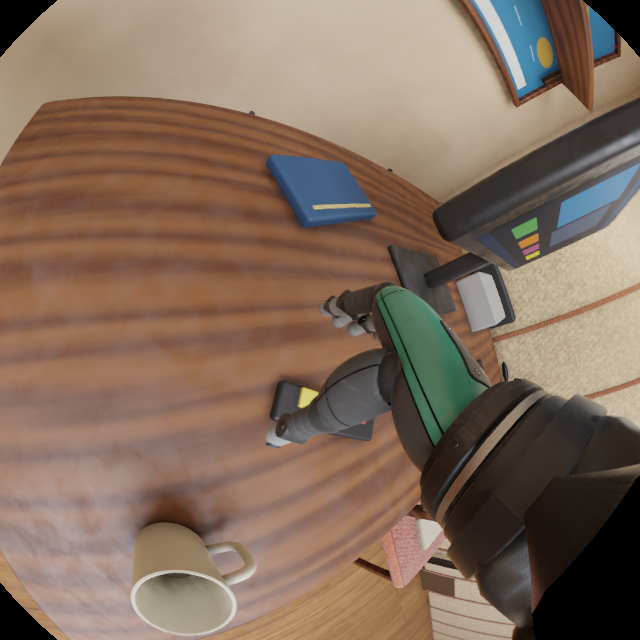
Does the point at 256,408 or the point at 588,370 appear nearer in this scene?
the point at 256,408

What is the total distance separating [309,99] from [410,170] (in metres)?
0.726

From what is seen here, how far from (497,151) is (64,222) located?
1.777 meters

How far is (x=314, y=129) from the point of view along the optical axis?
75.4cm

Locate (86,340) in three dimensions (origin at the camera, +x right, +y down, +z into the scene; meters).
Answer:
(-0.233, 0.020, 0.171)

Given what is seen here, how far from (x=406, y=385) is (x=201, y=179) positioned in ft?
1.251

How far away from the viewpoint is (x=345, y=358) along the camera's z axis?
0.364m

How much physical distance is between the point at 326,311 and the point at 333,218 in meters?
0.263

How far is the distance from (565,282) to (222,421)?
113.8cm

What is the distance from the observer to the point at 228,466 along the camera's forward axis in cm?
22.2

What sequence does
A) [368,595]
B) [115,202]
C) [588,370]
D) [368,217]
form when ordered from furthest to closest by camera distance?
[368,595], [588,370], [368,217], [115,202]

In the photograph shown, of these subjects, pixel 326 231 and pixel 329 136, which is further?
pixel 329 136

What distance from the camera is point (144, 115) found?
0.844 ft

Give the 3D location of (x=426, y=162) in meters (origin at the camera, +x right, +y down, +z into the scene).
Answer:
(0.564, -0.833, 1.054)

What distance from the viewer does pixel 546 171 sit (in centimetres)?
14.6

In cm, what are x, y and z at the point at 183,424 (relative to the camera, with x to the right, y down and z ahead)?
(-13.8, 10.6, 21.1)

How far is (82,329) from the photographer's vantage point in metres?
0.170

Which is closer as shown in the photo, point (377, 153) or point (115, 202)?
point (115, 202)

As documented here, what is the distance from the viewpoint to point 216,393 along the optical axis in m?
0.242

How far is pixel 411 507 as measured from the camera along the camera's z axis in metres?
0.353

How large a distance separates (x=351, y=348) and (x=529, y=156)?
355mm

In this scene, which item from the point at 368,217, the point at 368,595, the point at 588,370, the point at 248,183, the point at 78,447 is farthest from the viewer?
the point at 368,595

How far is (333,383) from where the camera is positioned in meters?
0.108
